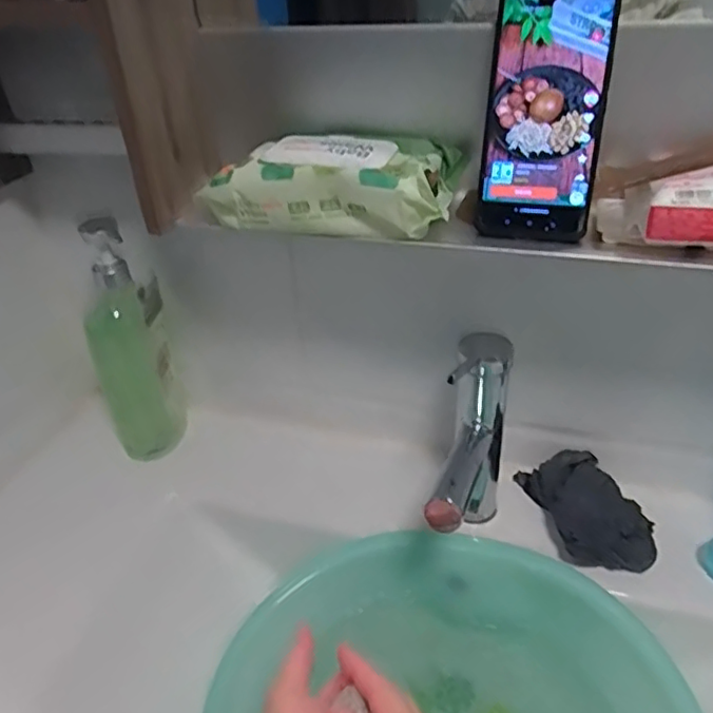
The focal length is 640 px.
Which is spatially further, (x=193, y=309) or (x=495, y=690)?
(x=193, y=309)

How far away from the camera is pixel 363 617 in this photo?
627 millimetres

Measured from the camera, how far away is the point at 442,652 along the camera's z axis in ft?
2.009

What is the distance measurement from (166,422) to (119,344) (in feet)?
0.358

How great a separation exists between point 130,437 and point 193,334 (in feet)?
0.472

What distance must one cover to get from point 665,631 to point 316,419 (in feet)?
1.347

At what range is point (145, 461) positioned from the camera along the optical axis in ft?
2.465

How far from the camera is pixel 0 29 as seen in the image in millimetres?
513

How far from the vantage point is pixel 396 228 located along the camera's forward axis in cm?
45.5

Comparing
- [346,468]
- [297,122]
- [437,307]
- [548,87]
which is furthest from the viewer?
[346,468]

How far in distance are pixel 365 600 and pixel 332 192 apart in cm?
39.8

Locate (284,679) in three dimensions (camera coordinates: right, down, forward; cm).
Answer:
(-4.5, 19.9, 39.2)

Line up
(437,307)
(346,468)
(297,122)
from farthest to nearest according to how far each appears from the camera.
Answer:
1. (346,468)
2. (437,307)
3. (297,122)

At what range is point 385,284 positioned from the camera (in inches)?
25.58

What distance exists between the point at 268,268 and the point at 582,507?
0.380 m

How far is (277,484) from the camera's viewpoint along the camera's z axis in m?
0.711

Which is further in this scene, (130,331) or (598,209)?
(130,331)

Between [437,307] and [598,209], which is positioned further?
[437,307]

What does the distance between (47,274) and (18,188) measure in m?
0.106

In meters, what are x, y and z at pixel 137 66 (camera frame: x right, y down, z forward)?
(-0.160, -0.212, 0.466)

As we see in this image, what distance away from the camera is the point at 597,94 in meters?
0.427

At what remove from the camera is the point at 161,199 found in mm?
507

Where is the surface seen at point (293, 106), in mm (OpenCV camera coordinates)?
(-55, -219, 557)
